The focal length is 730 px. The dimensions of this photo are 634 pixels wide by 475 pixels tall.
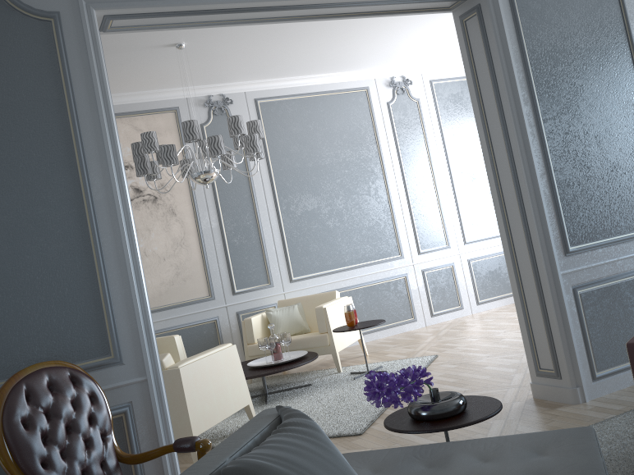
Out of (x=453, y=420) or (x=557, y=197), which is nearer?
(x=453, y=420)

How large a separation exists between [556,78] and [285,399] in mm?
2873

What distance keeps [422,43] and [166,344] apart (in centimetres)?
364

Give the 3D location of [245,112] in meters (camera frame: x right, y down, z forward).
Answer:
(-0.70, -1.22, 7.06)

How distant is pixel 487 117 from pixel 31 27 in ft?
7.72

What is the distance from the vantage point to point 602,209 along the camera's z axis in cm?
394

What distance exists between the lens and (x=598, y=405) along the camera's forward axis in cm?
366

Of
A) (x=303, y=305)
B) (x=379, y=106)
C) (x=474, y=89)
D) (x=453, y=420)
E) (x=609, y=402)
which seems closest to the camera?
(x=453, y=420)

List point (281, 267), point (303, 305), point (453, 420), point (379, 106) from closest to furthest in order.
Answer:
point (453, 420), point (303, 305), point (281, 267), point (379, 106)

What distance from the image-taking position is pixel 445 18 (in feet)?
20.3

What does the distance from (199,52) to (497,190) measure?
288 centimetres

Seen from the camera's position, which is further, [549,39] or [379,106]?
[379,106]

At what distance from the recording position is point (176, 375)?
3.98 m

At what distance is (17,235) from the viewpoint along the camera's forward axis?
2.78m

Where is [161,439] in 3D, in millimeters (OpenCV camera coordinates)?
(-616, 798, 2917)

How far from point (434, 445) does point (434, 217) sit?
222 inches

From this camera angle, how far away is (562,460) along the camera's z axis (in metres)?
1.95

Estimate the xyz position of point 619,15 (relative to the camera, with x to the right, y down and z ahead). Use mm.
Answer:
(1728, -1266, 4122)

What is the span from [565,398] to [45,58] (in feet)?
9.75

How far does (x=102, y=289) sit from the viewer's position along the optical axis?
2.87 meters

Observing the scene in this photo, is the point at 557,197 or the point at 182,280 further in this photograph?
the point at 182,280

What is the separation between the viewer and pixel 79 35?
293cm

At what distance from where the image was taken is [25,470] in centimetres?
236
